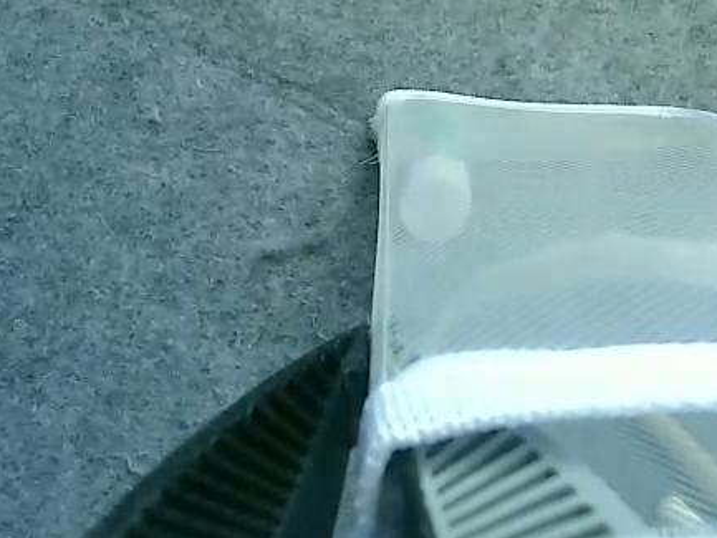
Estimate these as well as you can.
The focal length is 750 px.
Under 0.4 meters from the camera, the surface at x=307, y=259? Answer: Yes.
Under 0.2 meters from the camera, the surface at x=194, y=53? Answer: No.
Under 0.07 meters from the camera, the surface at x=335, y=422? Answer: No.
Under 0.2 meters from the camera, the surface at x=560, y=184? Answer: No.
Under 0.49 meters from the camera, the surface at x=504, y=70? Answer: Yes.
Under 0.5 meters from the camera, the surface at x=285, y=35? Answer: Yes.
